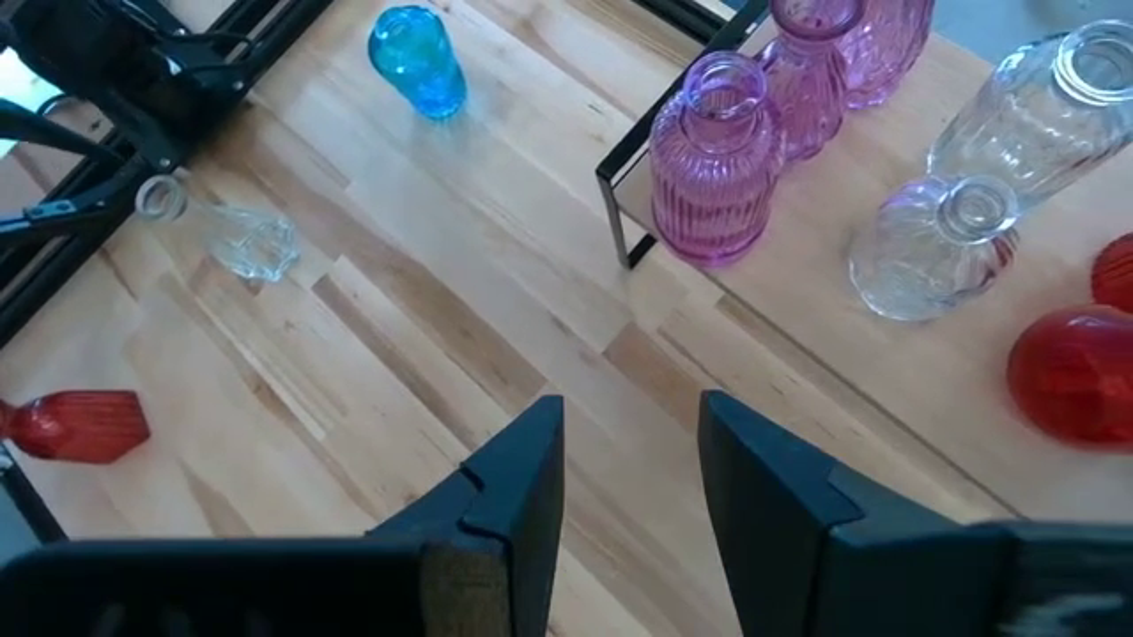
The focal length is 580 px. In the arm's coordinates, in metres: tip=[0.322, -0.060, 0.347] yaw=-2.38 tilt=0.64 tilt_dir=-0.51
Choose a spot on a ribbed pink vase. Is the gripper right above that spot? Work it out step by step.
Ribbed pink vase: at (712, 160)
Going straight down, the gripper lands at: (690, 451)
Error right in the image: about 0.021 m
Error up in the image: about 0.109 m
Image right, in the arm's axes = (cos(yaw), sin(yaw)) = (cos(-2.38), sin(-2.38)) = (-0.724, -0.690)
Image up, in the arm's axes = (-sin(yaw), cos(yaw)) = (0.690, -0.724)
Move = error right * image right + error up * image up = 0.021 * (-0.724, -0.690) + 0.109 * (0.690, -0.724) = (0.060, -0.093) m
Goal = tip + move = (0.322, -0.060) + (0.060, -0.093) = (0.382, -0.153) m
Length of the move = sqrt(0.060^2 + (-0.093)^2) = 0.111 m
Lined up (within 0.02 m)? 0.111 >= 0.02, so no
